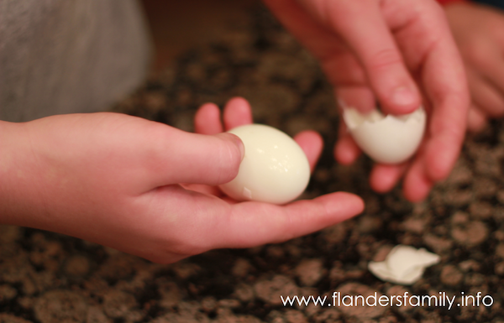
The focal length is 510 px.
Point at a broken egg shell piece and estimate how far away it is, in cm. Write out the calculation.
Position in the image: (386, 133)
Edges: (348, 127), (421, 138)
Size in the image = sqrt((421 - 348)^2 + (138 - 127)^2) = 74 px
True size ≈ 4.1 cm
Distance = focal length * true size / size in the image = 510 * 4.1 / 74 = 28.3 cm
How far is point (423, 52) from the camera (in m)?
0.304
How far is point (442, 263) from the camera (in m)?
0.270
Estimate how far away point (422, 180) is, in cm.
28.9
